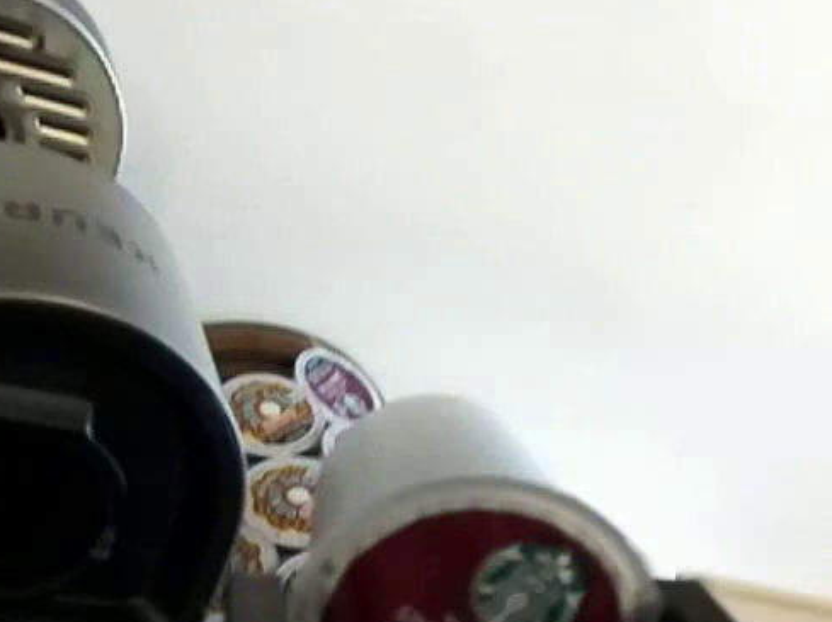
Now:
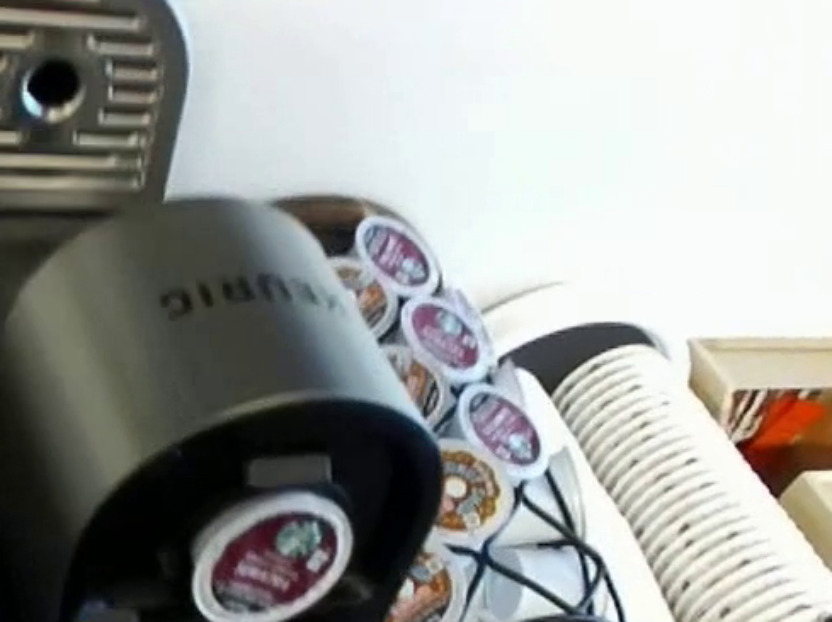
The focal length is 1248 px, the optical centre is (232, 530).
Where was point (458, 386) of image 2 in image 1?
hidden
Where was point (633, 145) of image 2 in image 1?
[616, 336]
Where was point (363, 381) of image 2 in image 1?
[145, 315]
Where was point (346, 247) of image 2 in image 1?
[283, 370]
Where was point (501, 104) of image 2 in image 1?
[471, 262]
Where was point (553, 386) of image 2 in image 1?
hidden
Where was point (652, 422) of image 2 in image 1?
out of view
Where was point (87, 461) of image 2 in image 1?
out of view
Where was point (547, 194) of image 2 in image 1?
[521, 374]
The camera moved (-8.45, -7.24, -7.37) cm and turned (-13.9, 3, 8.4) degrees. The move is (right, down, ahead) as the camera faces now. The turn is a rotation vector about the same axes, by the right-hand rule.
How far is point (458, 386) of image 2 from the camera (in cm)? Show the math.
Match in image 1: hidden, so can't triangulate
Depth by eye ≈ 58.8 cm
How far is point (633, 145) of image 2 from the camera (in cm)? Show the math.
Match in image 1: (616, 336)
Lens distortion: small
With the camera's turn undone = (616, 336) rotated by (13.9, -3, -8.4) degrees = (514, -41)
Disparity in y = -41 - 145 = -186 px
Pixels from centre = -41 - 530 = -571 px
Depth = (focal length * move down - pixels from centre * move ahead) / disparity = (1248 * (-7.24) - (-571) * (-7.37)) / (-186) = (-9035.52 - 4208.27) / (-186) = -13243.79 / (-186) = 71.2 cm
